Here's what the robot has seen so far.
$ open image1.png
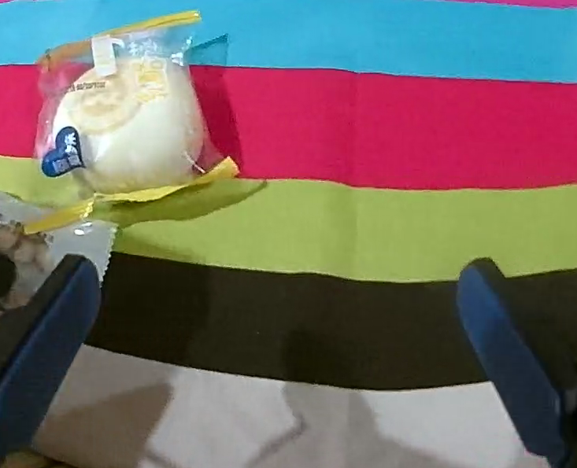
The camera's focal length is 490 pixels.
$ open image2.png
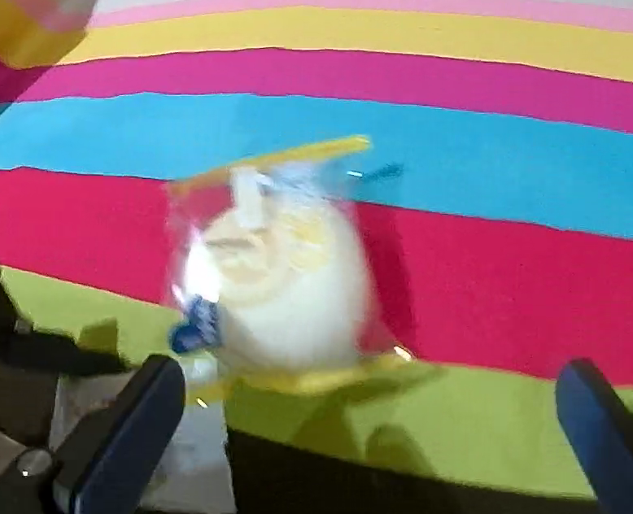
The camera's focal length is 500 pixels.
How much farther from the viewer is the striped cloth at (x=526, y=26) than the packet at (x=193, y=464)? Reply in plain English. The depth of the striped cloth at (x=526, y=26) minus the depth of the packet at (x=193, y=464) comes out to 8.7 cm.
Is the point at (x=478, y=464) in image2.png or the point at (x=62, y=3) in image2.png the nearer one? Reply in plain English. When the point at (x=478, y=464) in image2.png and the point at (x=62, y=3) in image2.png are compared by distance to the camera, the closer is the point at (x=478, y=464) in image2.png.
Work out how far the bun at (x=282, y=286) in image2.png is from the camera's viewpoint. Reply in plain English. Measured from the camera, the bun at (x=282, y=286) in image2.png is 16.5 cm away.
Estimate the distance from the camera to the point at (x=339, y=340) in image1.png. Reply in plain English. Looking through the camera, the point at (x=339, y=340) in image1.png is about 18.7 cm away.
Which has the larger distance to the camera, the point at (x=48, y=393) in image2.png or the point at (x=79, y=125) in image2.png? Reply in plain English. Between the point at (x=48, y=393) in image2.png and the point at (x=79, y=125) in image2.png, the more distant from the lens is the point at (x=79, y=125) in image2.png.
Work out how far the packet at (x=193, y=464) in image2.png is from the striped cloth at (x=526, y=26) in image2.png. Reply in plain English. From the packet at (x=193, y=464) in image2.png to the striped cloth at (x=526, y=26) in image2.png it is 28.9 cm.
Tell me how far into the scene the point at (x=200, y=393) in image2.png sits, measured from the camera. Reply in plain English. The estimated depth of the point at (x=200, y=393) in image2.png from the camera is 17.9 cm.
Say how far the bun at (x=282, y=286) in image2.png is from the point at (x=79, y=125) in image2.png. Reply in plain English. The bun at (x=282, y=286) in image2.png and the point at (x=79, y=125) in image2.png sit about 21.6 cm from each other.
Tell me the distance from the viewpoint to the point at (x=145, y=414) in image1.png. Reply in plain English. Along the camera's viewing axis, the point at (x=145, y=414) in image1.png is 17.8 cm out.
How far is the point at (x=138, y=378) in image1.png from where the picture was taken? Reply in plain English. The distance between the camera and the point at (x=138, y=378) in image1.png comes out to 18.4 cm.
